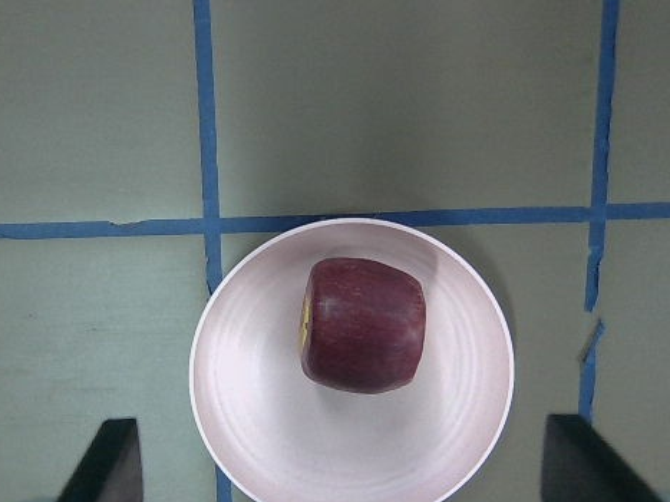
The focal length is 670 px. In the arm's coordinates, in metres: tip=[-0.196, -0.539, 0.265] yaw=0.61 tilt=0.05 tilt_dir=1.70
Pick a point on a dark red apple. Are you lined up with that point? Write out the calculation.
Dark red apple: at (363, 307)
Where the gripper would land: (312, 284)
Gap right in the picture ≈ 0.027 m
Gap up in the picture ≈ -0.010 m
Picture right, in the arm's axes = (cos(yaw), sin(yaw)) = (cos(0.61), sin(0.61)) = (0.820, 0.573)
Picture up, in the arm's axes = (-sin(yaw), cos(yaw)) = (-0.573, 0.820)
Move = gap right × picture right + gap up × picture up = 0.027 × (0.820, 0.573) + (-0.010) × (-0.573, 0.820) = (0.028, 0.007) m
Goal = tip + move = (-0.196, -0.539) + (0.028, 0.007) = (-0.168, -0.532) m
Length of the move = √(0.028² + 0.007²) = 0.029 m
Lined up (within 0.02 m)? 0.029 ≥ 0.02, so no
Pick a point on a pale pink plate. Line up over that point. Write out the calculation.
Pale pink plate: at (329, 458)
Where the gripper would land: (312, 284)
Gap right in the picture ≈ 0.012 m
Gap up in the picture ≈ -0.126 m
Picture right, in the arm's axes = (cos(yaw), sin(yaw)) = (cos(0.61), sin(0.61)) = (0.820, 0.573)
Picture up, in the arm's axes = (-sin(yaw), cos(yaw)) = (-0.573, 0.820)
Move = gap right × picture right + gap up × picture up = 0.012 × (0.820, 0.573) + (-0.126) × (-0.573, 0.820) = (0.082, -0.096) m
Goal = tip + move = (-0.196, -0.539) + (0.082, -0.096) = (-0.114, -0.635) m
Length of the move = √(0.082² + (-0.096)²) = 0.126 m
Lined up already (within 0.02 m)? 0.126 ≥ 0.02, so no
